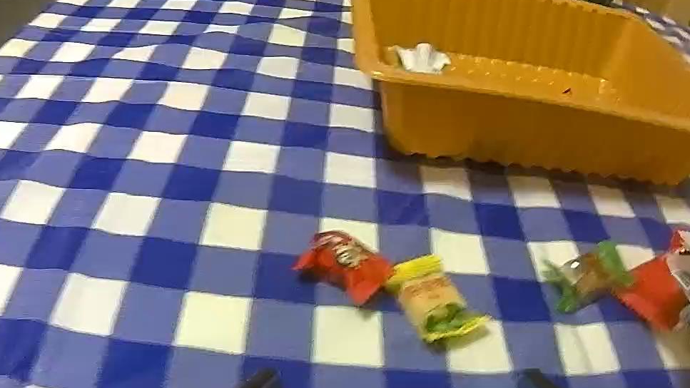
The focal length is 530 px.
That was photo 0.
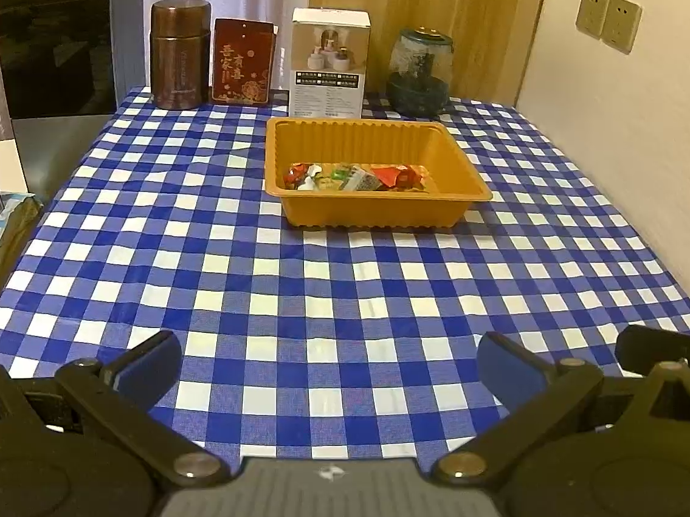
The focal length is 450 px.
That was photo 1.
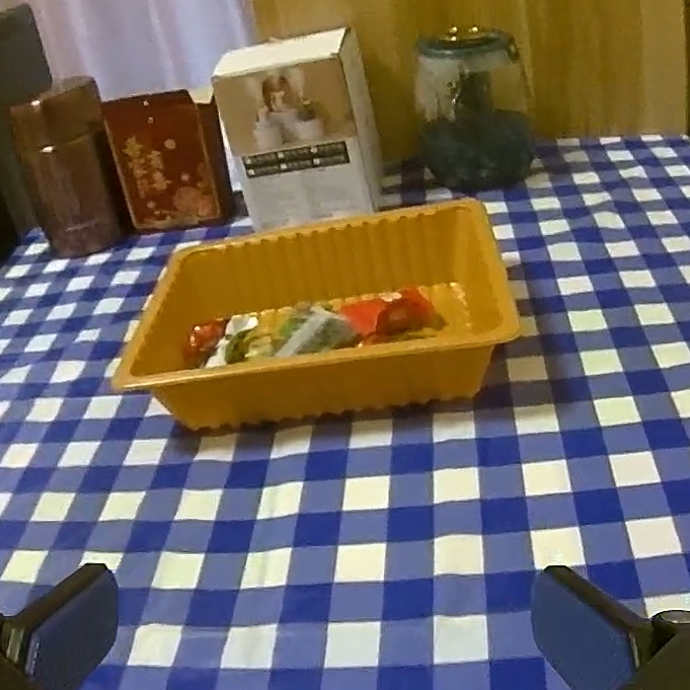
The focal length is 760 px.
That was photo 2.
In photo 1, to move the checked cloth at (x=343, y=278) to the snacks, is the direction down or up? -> up
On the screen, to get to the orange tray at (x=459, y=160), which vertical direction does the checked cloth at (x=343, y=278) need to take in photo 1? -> up
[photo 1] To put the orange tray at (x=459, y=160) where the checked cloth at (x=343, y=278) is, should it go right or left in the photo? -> left
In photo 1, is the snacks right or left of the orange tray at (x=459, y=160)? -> left
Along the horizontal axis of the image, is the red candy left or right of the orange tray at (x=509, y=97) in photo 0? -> left
